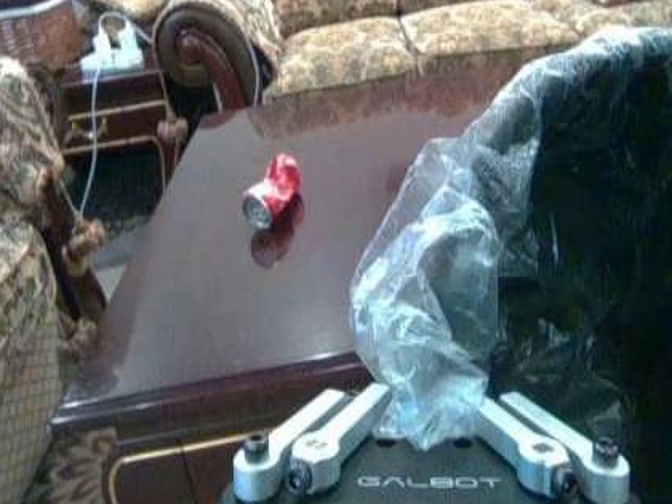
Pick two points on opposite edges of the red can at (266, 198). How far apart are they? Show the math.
Physical size ≈ 11.8 cm
Edge pixels: (249, 220), (295, 163)
Size in the image = sqrt((295 - 249)^2 + (220 - 163)^2) = 73 px
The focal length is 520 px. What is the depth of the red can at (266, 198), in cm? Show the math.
Depth = focal length * physical size / size in the image = 520 * 11.8 / 73 = 84.1 cm
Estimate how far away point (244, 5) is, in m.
1.78
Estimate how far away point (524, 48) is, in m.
1.66
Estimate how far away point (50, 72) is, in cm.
134.0
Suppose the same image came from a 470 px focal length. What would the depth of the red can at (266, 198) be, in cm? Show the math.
Depth = focal length * physical size / size in the image = 470 * 11.8 / 73 = 76.0 cm
